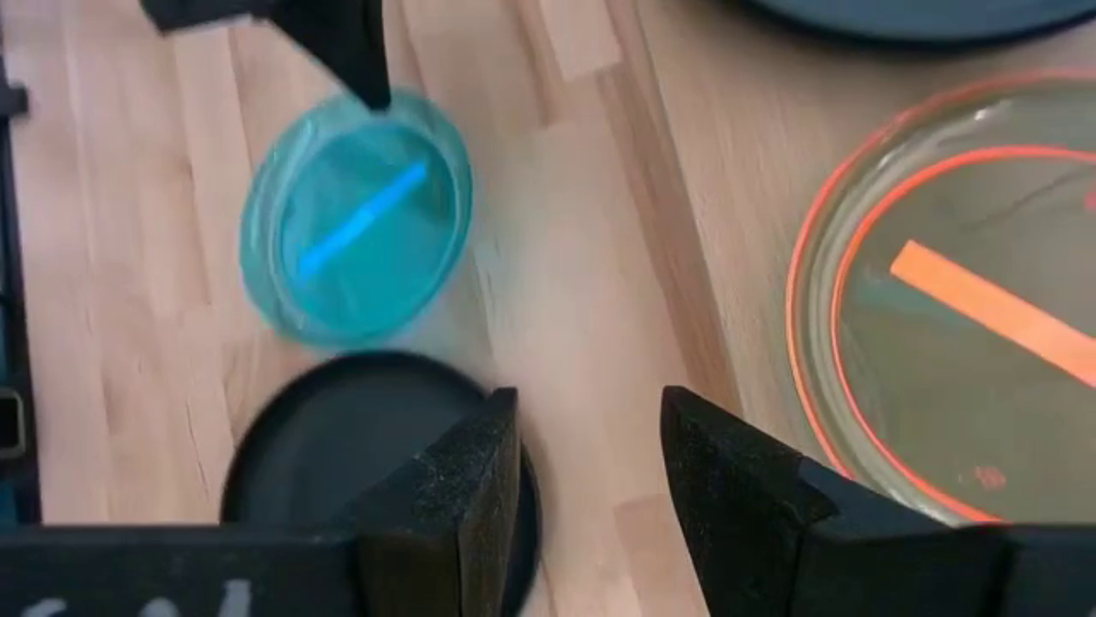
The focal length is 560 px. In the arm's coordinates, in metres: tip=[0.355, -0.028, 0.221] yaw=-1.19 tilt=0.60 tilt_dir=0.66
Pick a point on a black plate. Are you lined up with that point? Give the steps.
Black plate: at (360, 413)
Where the gripper would land if it went straight down: (631, 426)
Error right in the picture ~ -0.167 m
Error up in the picture ~ 0.008 m
Picture right, in the arm's axes = (cos(yaw), sin(yaw)) = (cos(-1.19), sin(-1.19)) = (0.372, -0.928)
Picture up, in the arm's axes = (-sin(yaw), cos(yaw)) = (0.928, 0.372)
Move = error right * picture right + error up * picture up = -0.167 * (0.372, -0.928) + 0.008 * (0.928, 0.372) = (-0.055, 0.158) m
Target = tip + move = (0.355, -0.028) + (-0.055, 0.158) = (0.300, 0.130) m
Length of the move = sqrt((-0.055)**2 + 0.158**2) = 0.167 m
Lined up (within 0.02 m)? 0.167 >= 0.02, so no
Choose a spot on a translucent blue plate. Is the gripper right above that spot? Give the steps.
Translucent blue plate: at (360, 199)
Where the gripper would land if it went straight down: (631, 426)
Error right in the picture ~ -0.176 m
Error up in the picture ~ 0.149 m
Picture right, in the arm's axes = (cos(yaw), sin(yaw)) = (cos(-1.19), sin(-1.19)) = (0.372, -0.928)
Picture up, in the arm's axes = (-sin(yaw), cos(yaw)) = (0.928, 0.372)
Move = error right * picture right + error up * picture up = -0.176 * (0.372, -0.928) + 0.149 * (0.928, 0.372) = (0.073, 0.219) m
Target = tip + move = (0.355, -0.028) + (0.073, 0.219) = (0.428, 0.191) m
Length of the move = sqrt(0.073**2 + 0.219**2) = 0.231 m
Lined up (within 0.02 m)? 0.231 >= 0.02, so no
